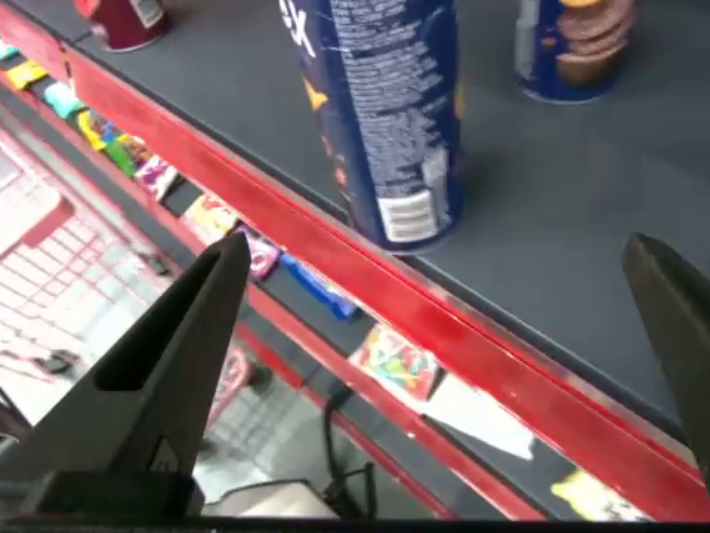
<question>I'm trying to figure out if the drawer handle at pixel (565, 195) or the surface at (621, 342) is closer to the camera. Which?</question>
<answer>not in view</answer>
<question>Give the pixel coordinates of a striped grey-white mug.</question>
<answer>striped grey-white mug not visible</answer>
<question>How far are the surface at (314, 168) and the blue can at pixel (374, 120) from each other?</question>
<answer>~15.0 centimeters</answer>
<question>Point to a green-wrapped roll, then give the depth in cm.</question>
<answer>not in frame</answer>
